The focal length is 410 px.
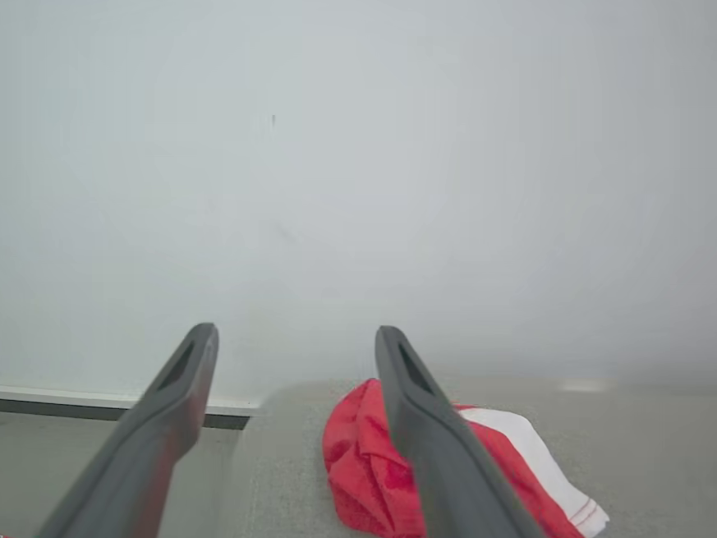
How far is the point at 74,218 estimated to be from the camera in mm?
559

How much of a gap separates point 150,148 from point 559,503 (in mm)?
590

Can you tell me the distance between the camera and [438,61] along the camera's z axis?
527 millimetres

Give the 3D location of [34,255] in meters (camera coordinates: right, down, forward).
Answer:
(-0.517, -0.027, 0.575)

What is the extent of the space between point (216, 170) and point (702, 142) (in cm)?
65.6

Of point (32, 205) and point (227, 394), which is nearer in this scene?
point (32, 205)

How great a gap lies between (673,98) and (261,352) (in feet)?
2.258

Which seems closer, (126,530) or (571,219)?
(126,530)

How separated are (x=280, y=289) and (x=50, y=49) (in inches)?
17.26

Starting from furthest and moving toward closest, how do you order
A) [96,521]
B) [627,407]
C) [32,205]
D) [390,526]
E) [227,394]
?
[227,394] → [32,205] → [627,407] → [390,526] → [96,521]

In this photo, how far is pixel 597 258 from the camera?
2.177 feet

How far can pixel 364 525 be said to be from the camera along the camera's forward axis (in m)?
0.276

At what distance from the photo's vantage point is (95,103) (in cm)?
50.0

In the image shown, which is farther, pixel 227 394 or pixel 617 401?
pixel 227 394

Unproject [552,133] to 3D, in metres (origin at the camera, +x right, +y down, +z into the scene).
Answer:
(0.250, -0.176, 0.577)

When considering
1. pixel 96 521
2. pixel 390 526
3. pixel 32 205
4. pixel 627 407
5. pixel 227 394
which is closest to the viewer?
pixel 96 521

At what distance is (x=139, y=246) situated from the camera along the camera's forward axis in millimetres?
588

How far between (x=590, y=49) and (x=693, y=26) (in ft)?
0.402

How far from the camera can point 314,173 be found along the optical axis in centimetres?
57.0

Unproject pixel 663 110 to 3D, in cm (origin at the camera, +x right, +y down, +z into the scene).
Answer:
(38.6, -20.1, 57.2)

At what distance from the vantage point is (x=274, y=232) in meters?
0.601

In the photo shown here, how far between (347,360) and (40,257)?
0.543m

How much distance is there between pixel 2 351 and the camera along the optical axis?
645 mm
